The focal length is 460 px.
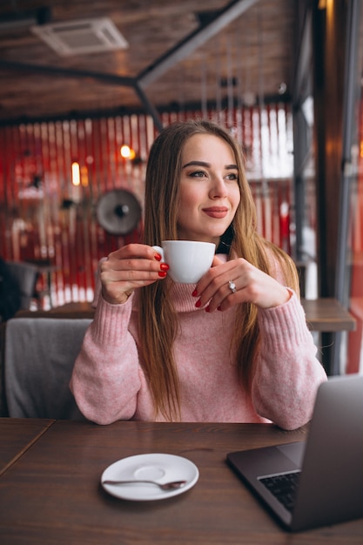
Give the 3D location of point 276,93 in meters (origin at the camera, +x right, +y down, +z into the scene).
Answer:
(1.38, -2.60, 6.75)

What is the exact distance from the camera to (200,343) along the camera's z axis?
4.28 feet

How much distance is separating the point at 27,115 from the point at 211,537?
26.2 ft

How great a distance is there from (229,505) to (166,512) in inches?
3.7

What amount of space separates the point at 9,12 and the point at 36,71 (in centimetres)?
102

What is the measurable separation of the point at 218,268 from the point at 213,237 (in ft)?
1.29

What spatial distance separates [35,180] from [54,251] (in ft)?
3.93

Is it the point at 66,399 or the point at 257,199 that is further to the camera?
the point at 257,199

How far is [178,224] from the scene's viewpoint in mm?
1317

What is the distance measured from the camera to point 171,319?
1.30m

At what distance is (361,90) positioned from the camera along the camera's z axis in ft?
8.43

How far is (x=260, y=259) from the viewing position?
132cm

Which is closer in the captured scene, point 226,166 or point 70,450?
point 70,450

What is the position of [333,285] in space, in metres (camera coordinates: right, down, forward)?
(1.07, 0.10, 3.27)

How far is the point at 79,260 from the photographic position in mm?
7754

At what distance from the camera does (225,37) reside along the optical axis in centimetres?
463

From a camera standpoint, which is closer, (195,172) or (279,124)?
(195,172)

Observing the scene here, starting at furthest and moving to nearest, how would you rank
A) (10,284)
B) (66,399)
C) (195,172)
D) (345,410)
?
1. (10,284)
2. (66,399)
3. (195,172)
4. (345,410)

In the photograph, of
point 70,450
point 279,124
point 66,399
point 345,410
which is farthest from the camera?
point 279,124

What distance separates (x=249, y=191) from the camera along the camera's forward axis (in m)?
1.33

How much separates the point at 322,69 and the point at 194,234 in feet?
8.95

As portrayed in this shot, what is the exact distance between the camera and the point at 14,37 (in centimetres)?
452

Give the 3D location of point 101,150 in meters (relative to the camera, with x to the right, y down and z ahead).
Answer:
(-1.31, -2.00, 7.57)
